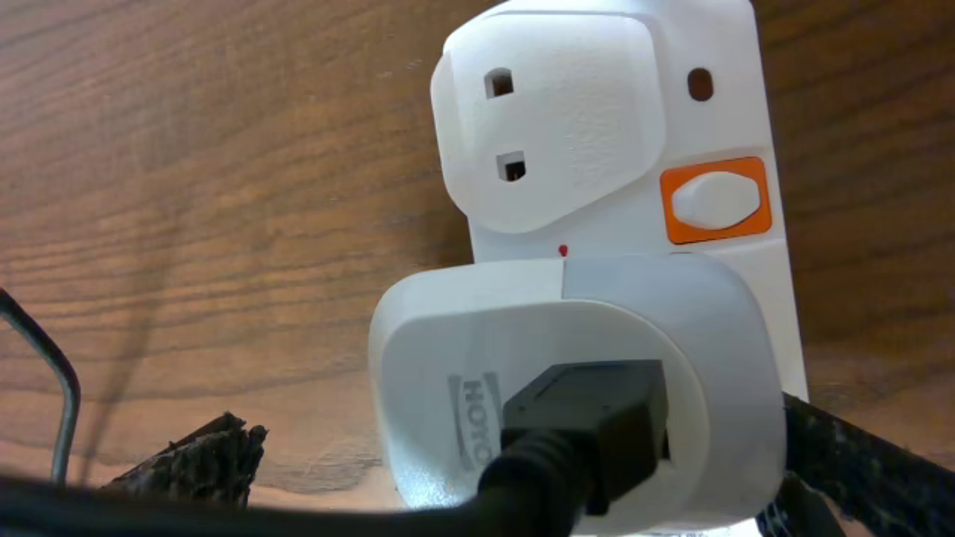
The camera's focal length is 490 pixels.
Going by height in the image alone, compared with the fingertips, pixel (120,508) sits lower.
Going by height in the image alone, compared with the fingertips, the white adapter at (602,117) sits higher.
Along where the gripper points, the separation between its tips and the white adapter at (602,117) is 3.0 centimetres.
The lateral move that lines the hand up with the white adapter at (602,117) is 2.6 centimetres right.
